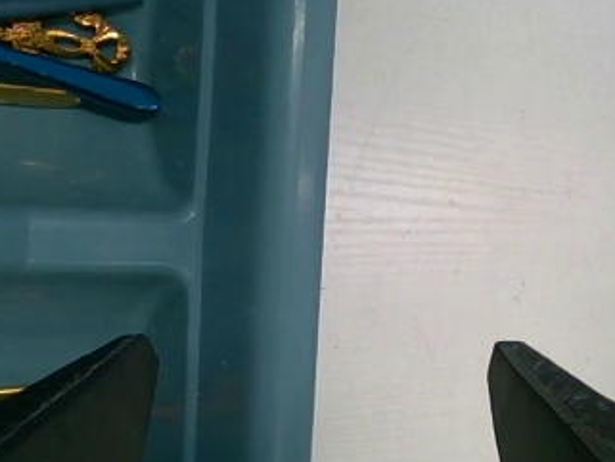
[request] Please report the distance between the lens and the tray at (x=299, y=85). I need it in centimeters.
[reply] 20.7
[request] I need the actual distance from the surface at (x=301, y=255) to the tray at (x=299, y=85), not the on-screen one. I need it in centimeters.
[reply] 4.7
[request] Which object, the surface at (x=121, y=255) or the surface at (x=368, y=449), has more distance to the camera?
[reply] surface at (x=368, y=449)
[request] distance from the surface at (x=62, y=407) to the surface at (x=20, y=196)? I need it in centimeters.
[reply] 17.0
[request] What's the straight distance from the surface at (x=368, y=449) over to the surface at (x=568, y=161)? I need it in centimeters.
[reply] 17.3
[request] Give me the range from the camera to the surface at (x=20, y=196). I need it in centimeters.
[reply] 25.9
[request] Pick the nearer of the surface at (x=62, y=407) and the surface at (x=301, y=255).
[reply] surface at (x=62, y=407)
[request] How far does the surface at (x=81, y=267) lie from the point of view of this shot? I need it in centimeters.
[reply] 22.1
